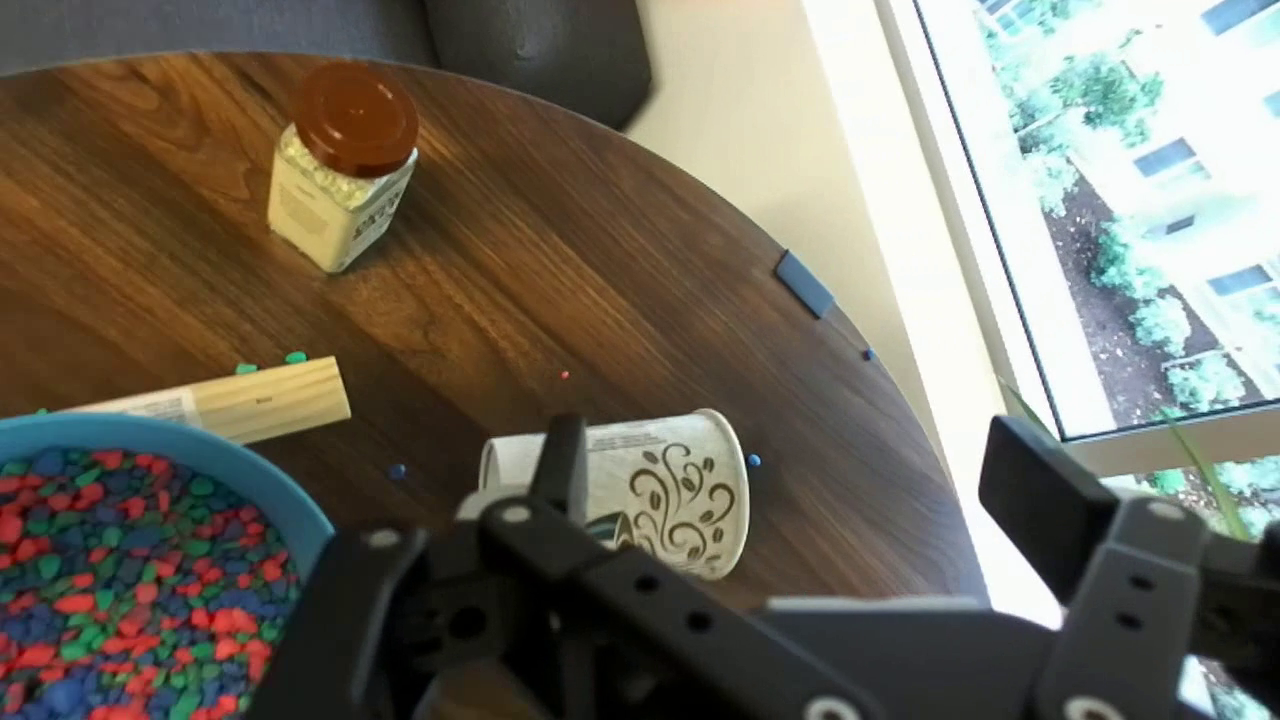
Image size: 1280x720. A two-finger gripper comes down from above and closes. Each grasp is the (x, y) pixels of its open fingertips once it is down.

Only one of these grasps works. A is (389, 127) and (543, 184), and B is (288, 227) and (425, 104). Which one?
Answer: B

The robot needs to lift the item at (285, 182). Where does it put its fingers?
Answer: [[255, 117], [434, 182]]

